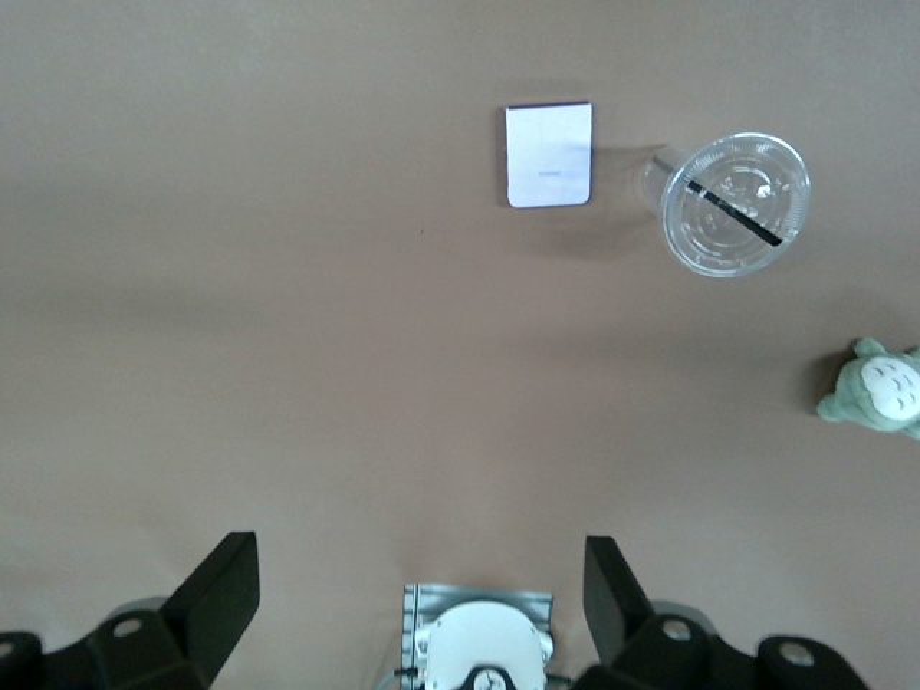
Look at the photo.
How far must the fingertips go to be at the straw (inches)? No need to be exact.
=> 13 inches
